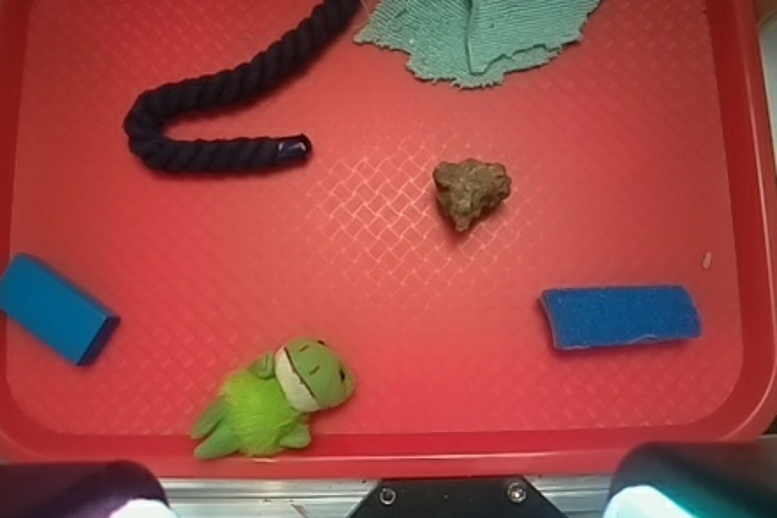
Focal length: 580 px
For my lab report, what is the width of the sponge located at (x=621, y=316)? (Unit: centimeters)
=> Roughly 2.9 cm.
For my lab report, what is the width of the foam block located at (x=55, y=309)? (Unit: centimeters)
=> Roughly 3.3 cm.
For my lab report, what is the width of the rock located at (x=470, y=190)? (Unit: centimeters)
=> Roughly 3.6 cm.
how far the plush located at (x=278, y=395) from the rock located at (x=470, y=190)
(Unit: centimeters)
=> Straight line: 13.1 cm.
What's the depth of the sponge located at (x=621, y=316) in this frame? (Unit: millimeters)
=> Approximately 276 mm.
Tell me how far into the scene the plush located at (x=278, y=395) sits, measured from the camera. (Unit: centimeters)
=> The camera is 25.9 cm from the plush located at (x=278, y=395).
